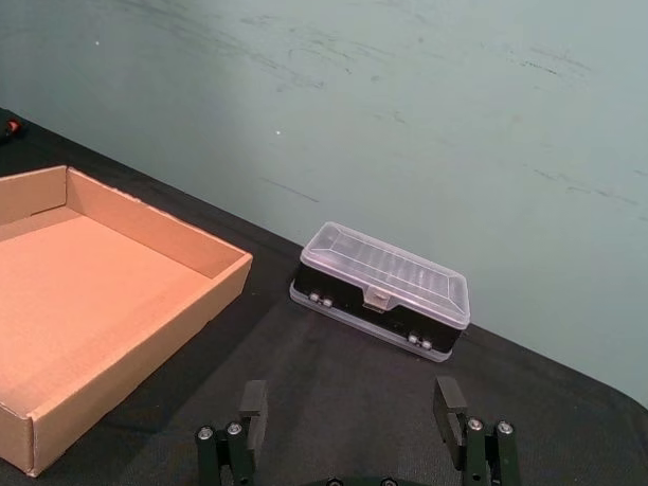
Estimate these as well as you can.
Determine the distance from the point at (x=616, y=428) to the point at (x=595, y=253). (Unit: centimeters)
32.1

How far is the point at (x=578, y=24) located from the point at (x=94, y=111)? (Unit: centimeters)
84.6

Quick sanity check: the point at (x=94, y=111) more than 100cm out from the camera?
no

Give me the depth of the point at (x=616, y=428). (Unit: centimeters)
37.4

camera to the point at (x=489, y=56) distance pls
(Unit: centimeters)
57.8

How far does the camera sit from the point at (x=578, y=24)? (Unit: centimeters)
53.5

